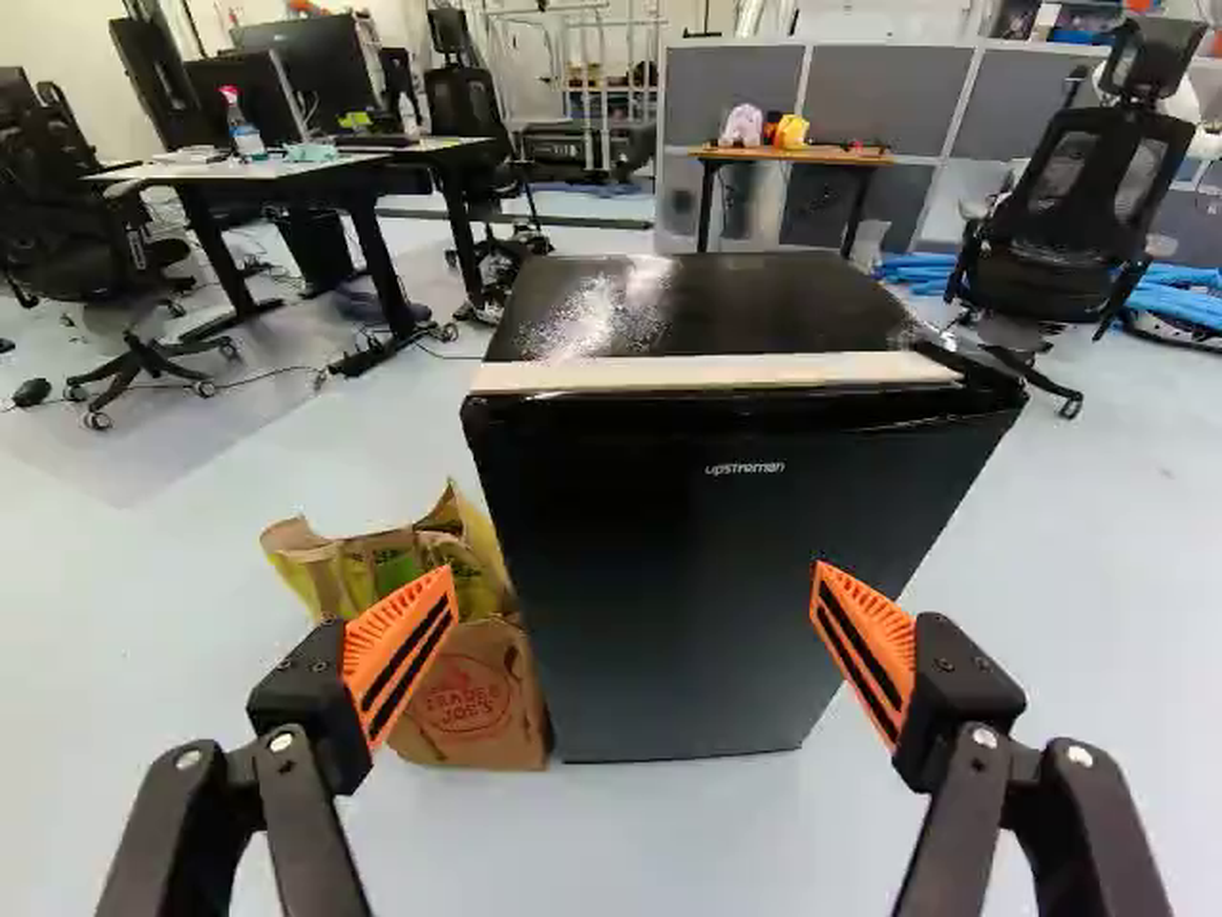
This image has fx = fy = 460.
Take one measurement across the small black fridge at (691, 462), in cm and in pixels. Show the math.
Actual span ≈ 70.0 cm
Edge pixels: (544, 685), (828, 256)
Span in pixels = √((828 - 544)² + (685 - 256)²) = 514 px
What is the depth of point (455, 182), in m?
2.02
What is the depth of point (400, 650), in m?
0.14
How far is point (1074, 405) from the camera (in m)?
1.72
